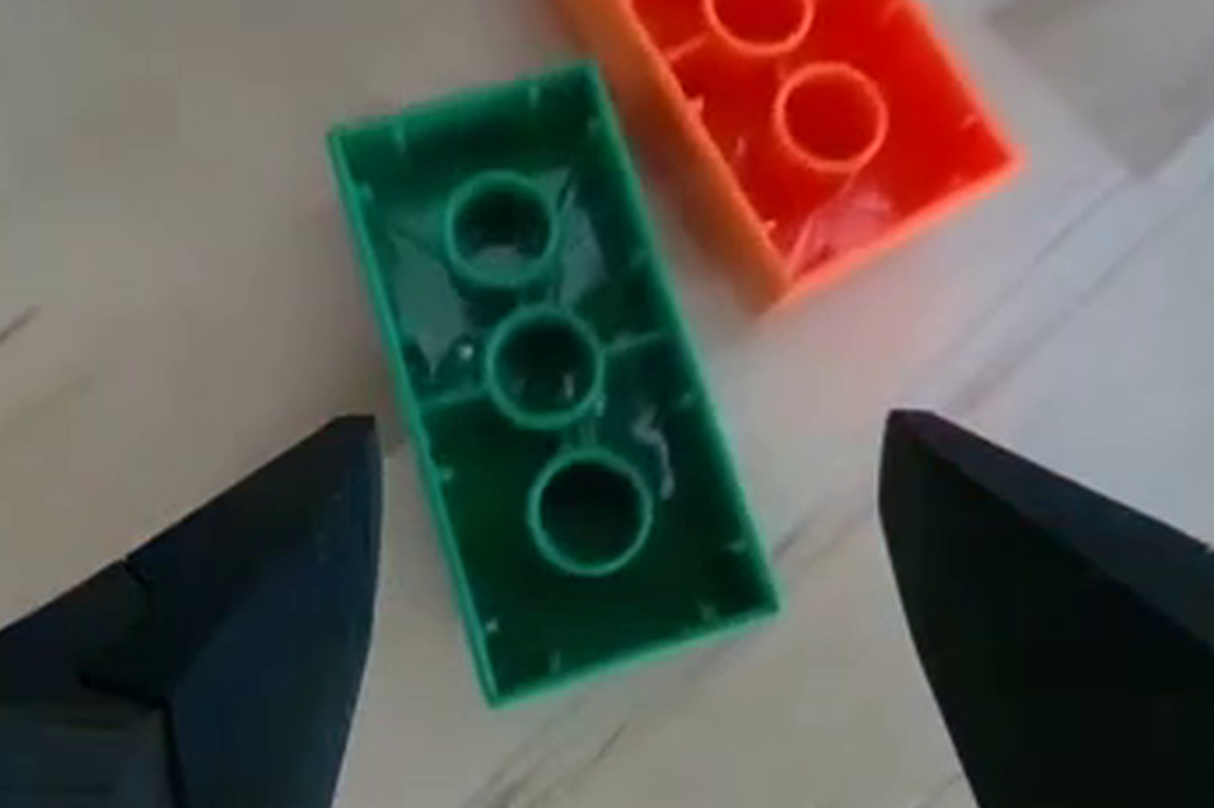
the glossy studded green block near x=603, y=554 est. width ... 3.2 cm
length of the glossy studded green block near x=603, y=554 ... 6.5 cm
